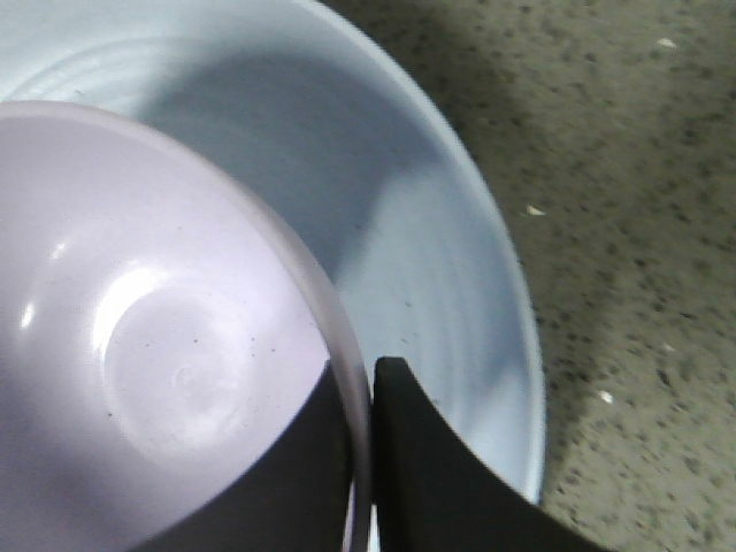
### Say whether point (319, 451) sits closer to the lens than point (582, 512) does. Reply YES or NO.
YES

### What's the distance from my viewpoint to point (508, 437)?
I'd say 133 mm.

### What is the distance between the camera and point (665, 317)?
I'd say 146 mm.

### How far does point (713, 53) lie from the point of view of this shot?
142 mm.

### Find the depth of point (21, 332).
Maybe 148 mm.

